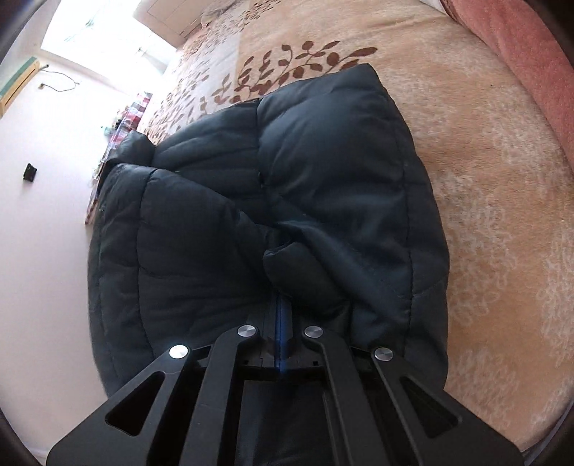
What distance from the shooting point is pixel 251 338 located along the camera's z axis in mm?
74

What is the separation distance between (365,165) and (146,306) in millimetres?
149

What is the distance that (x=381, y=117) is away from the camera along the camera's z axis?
96 mm

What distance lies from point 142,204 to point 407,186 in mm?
156

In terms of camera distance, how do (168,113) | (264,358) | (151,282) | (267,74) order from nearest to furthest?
1. (264,358)
2. (151,282)
3. (267,74)
4. (168,113)

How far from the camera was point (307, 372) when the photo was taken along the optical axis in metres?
0.065

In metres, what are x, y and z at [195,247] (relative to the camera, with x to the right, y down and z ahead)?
(-0.055, 0.006, 0.125)

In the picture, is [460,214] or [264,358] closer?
[264,358]

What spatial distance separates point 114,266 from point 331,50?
12.22 inches

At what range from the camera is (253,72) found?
0.271 metres

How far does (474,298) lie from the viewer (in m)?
0.091

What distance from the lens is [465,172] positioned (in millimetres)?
106

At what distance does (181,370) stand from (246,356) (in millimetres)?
24

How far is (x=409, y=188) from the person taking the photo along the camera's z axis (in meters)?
0.088

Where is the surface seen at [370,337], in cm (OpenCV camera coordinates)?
(3.6, 4.5, 8.7)

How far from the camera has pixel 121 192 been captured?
0.127 metres

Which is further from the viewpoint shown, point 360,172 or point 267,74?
point 267,74
